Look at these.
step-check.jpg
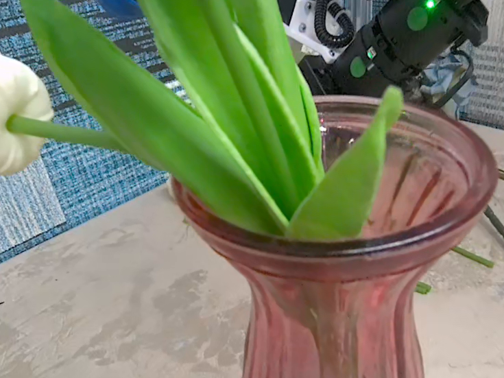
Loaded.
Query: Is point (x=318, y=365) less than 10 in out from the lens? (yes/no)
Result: Yes
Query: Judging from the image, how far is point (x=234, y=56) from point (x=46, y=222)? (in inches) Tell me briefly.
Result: distance from point (x=234, y=56) to point (x=46, y=222) is roughly 21.4 in
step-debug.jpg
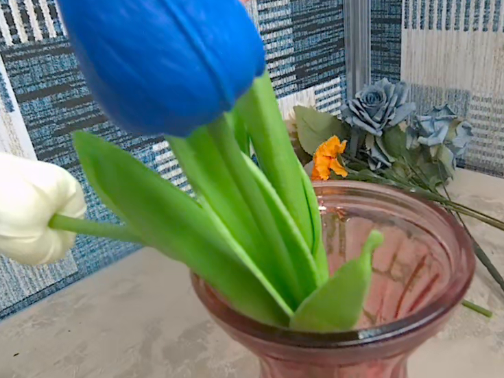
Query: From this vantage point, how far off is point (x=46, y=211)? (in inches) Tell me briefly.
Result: Point (x=46, y=211) lies at roughly 6.3 in from the camera.
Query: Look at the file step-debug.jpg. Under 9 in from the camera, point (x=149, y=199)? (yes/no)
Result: Yes
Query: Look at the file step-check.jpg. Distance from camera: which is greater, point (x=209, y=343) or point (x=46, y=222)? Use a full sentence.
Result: Of point (x=209, y=343) and point (x=46, y=222), the more distant from the viewpoint is point (x=46, y=222).
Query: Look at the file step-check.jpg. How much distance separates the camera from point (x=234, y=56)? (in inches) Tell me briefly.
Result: The scene depth at point (x=234, y=56) is 3.9 in.
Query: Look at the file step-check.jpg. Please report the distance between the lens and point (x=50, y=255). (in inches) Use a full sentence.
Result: The distance from the camera to point (x=50, y=255) comes out to 20.5 in.
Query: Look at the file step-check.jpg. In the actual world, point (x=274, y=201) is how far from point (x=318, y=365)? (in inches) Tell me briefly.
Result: The 3D distance between point (x=274, y=201) and point (x=318, y=365) comes to 2.6 in.
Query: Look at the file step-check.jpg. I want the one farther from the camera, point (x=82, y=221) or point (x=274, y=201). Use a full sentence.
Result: Depth comparison of point (x=82, y=221) and point (x=274, y=201): the farther is point (x=82, y=221).
